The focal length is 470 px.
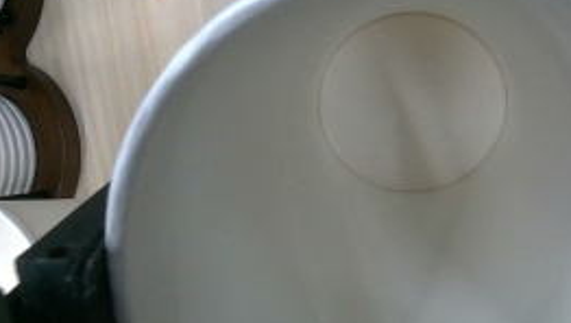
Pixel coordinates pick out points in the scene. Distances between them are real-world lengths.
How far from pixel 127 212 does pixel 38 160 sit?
234mm

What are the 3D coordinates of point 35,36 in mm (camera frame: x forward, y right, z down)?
(290, -142, -73)

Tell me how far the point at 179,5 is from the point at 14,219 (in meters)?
0.130

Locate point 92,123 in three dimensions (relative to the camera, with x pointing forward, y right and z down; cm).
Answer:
(27.6, -10.5, -2.1)

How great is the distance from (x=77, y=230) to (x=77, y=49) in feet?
0.768

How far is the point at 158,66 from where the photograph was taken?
257 millimetres

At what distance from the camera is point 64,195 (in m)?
0.277

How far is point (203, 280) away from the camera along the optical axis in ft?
0.276

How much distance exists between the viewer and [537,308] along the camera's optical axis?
0.287 feet

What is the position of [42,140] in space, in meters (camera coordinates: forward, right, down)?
(0.275, -0.130, -0.012)

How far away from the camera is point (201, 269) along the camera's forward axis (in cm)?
8.4

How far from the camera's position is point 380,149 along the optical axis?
0.158 metres

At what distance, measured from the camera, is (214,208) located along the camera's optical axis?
88 millimetres

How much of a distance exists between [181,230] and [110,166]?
8.14 inches

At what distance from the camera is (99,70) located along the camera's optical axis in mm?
273

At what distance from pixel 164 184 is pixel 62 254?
16 mm

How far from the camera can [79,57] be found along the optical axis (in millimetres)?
278
